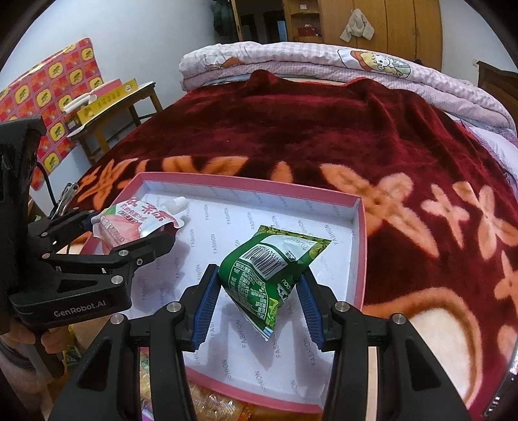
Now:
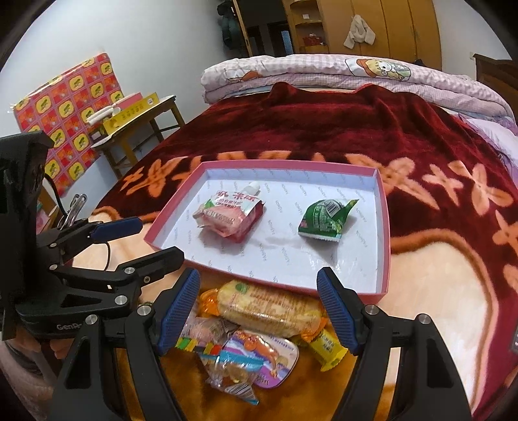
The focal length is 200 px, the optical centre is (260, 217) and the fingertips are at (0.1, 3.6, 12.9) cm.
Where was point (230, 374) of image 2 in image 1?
out of view
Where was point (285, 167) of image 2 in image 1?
[230, 186]
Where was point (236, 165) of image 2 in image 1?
[175, 179]
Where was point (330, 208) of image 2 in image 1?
[265, 265]
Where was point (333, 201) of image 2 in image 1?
[274, 252]
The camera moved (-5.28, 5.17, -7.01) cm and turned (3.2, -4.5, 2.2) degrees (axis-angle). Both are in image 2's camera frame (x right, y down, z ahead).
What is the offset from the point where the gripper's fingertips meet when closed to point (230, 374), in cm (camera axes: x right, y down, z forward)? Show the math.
Match in image 1: out of view, so can't triangulate
Depth ≈ 10.8 cm
Right of the camera ≈ -2.1 cm
Down from the camera ≈ 11.1 cm
Offset = (right, down, depth) − fingertips = (-2.1, 11.1, 10.8) − (0.1, 3.6, 12.9) = (-2.2, 7.5, -2.1) cm
Is that point where the fingertips would close? no
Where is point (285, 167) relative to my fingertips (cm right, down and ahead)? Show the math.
Match in image 1: (230, 186)
Lens distortion: small
Without the rotation = (230, 186) rotated by (-3.2, 4.5, -2.2) degrees = (245, 198)
Parallax in x = 245 − 285 = -40 px
Pixels from centre = 245 − 260 = -15 px
Depth = (focal length × move right − pixels from centre × move ahead) / parallax = (200 × (-5.28) − (-15) × (-7.01)) / (-40) = (-1056 − 105.15) / (-40) = -1161.15 / (-40) = 29.0 cm
Right of the camera ≈ 3.8 cm
Down from the camera ≈ -7.5 cm
Offset = (right, down, depth) − fingertips = (3.8, -7.5, 29.0) − (0.1, 3.6, 12.9) = (3.7, -11.1, 16.1) cm
Is that point where the fingertips would close? no
